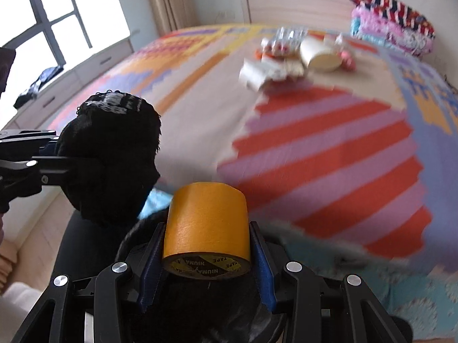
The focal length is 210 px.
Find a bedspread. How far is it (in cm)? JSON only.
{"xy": [365, 160], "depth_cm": 13.4}
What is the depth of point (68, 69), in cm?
108.9
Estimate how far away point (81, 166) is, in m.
0.105
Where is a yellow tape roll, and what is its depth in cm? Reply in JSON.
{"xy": [206, 235], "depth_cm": 9.0}
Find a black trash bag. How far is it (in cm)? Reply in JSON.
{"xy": [203, 329], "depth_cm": 26.8}
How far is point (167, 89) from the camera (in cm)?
26.6
